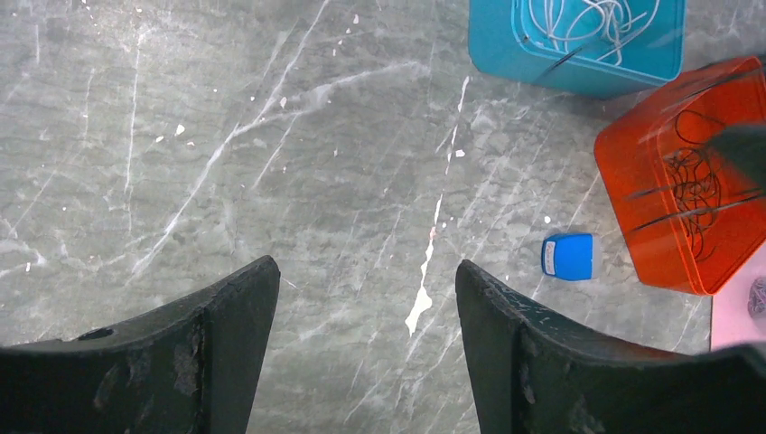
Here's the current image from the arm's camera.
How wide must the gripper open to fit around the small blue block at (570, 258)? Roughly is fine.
Approximately 4 centimeters.
